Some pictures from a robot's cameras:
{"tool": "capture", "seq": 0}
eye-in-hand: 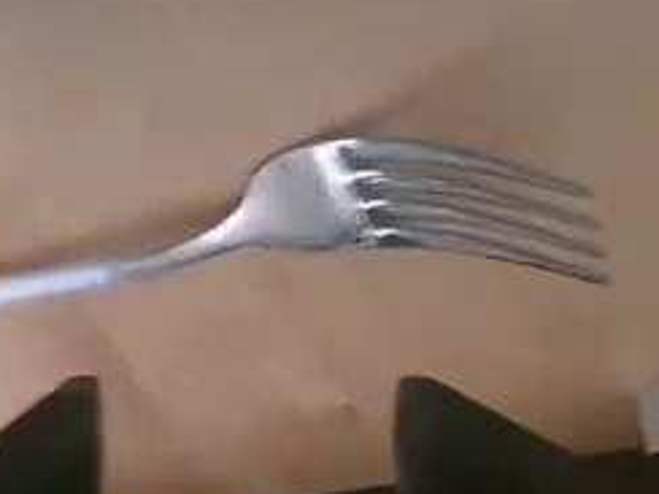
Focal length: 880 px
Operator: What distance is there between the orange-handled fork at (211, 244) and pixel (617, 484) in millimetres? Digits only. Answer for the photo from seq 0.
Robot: 107
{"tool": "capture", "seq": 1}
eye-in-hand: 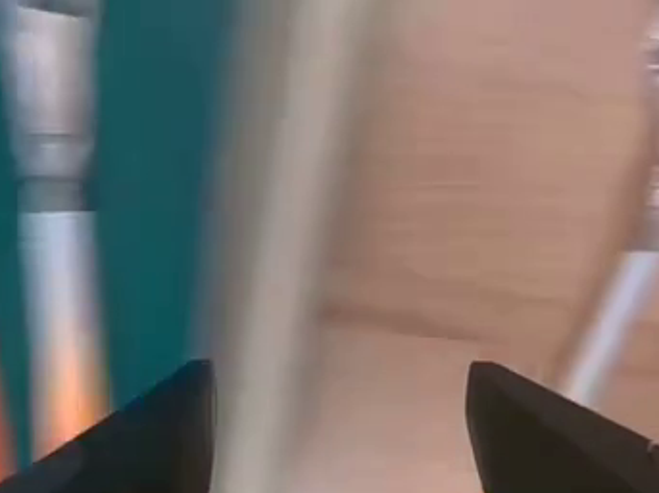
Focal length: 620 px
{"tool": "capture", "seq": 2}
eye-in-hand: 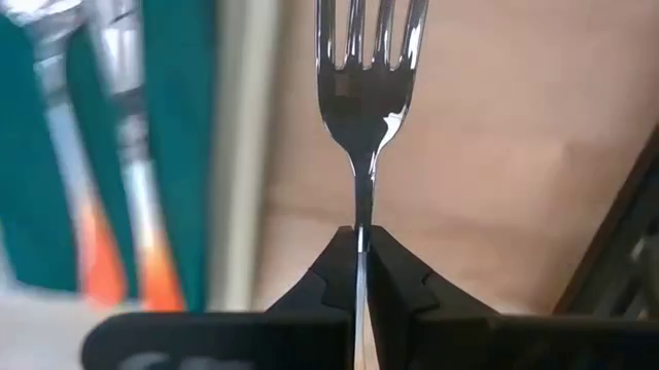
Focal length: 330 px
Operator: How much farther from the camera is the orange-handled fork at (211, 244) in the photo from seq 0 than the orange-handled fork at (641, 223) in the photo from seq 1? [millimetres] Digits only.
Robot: 35
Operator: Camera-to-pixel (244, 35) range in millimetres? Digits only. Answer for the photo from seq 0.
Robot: 147
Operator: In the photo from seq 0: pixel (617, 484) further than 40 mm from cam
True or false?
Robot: true
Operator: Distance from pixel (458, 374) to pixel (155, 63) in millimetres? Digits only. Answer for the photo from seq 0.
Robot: 93
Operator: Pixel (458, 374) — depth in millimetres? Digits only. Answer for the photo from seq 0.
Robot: 195
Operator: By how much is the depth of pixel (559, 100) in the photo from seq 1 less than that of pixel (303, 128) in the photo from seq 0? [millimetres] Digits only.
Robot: 23
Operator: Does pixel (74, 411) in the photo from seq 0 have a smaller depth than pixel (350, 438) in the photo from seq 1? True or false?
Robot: true
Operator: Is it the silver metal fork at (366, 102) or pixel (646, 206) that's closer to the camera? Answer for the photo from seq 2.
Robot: silver metal fork at (366, 102)
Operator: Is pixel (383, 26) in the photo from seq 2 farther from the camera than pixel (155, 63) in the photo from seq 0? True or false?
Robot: false
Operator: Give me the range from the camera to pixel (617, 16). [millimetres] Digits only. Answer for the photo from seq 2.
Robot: 124
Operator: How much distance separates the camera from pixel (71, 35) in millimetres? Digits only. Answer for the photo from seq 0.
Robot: 148
